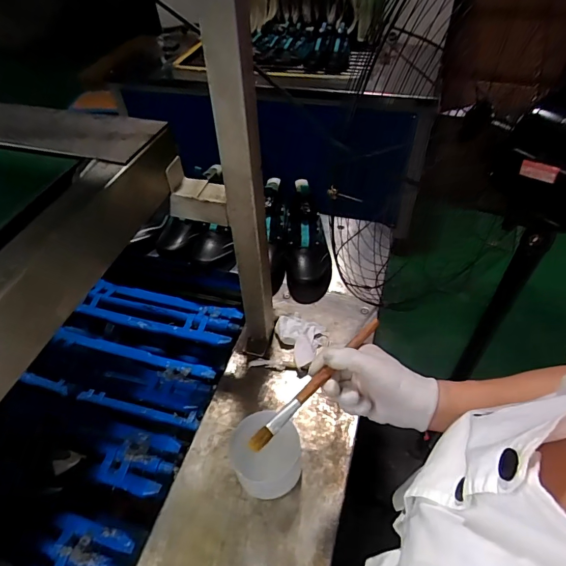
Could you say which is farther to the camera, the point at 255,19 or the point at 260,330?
the point at 255,19

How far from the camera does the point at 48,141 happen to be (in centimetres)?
48.9

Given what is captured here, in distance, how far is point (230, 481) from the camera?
1.910ft

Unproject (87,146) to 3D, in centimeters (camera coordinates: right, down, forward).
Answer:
(-22.9, -15.9, 47.3)

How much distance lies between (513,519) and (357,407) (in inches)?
7.89

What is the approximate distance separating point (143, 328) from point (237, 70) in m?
0.596

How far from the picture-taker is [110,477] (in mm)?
630

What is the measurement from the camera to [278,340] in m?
0.736

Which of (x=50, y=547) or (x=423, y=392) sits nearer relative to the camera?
(x=423, y=392)

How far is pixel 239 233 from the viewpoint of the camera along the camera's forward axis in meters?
0.562

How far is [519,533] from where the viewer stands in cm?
22.5

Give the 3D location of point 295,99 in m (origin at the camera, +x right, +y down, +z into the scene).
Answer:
(0.049, -0.691, 1.524)

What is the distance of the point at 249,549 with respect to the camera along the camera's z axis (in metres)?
0.524

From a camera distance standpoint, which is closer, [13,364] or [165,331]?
[13,364]

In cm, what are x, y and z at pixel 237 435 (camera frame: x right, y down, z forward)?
(-6.1, 20.7, 55.1)

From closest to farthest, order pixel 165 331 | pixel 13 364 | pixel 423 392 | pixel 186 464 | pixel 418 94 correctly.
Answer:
pixel 13 364 < pixel 423 392 < pixel 186 464 < pixel 165 331 < pixel 418 94

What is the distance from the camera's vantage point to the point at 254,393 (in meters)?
0.680

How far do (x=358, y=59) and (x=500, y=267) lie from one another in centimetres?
130.7

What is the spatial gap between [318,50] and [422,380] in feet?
5.761

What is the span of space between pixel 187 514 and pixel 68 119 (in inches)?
21.54

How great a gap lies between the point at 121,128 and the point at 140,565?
55.4cm

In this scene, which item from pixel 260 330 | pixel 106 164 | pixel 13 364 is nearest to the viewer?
pixel 13 364

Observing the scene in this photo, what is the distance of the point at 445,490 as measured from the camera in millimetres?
299
